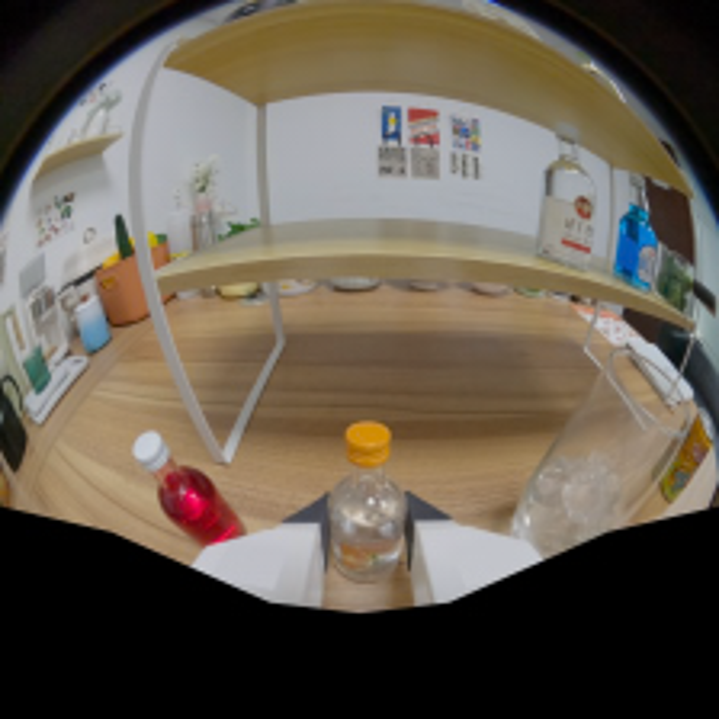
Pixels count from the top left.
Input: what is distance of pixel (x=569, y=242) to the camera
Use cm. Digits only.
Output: 11.2
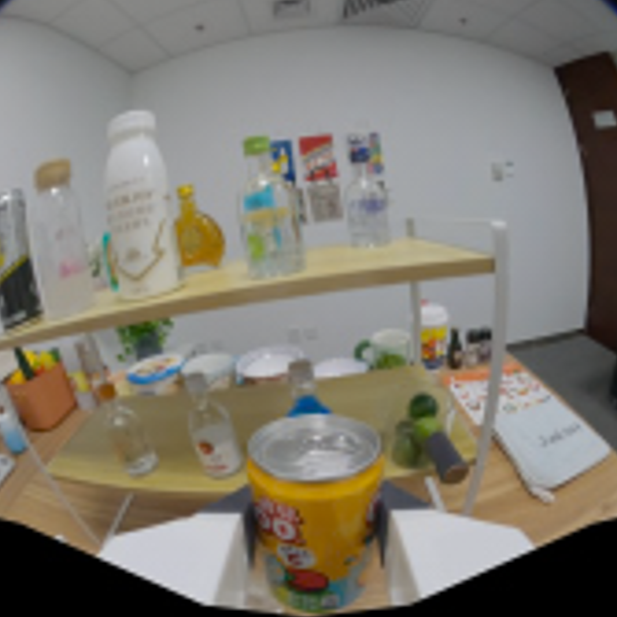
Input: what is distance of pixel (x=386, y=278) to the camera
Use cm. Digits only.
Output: 18.9
